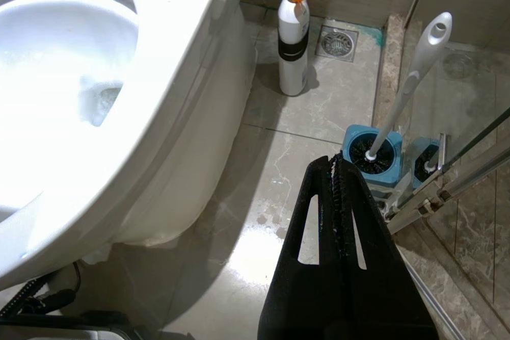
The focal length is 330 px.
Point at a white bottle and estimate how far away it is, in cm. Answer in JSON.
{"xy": [293, 48], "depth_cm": 64.8}
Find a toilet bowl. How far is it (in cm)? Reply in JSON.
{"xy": [140, 153], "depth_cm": 33.0}
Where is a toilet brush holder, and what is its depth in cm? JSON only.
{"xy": [372, 157], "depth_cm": 56.8}
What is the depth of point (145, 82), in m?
0.336
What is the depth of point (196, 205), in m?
0.661
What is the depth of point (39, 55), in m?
0.484
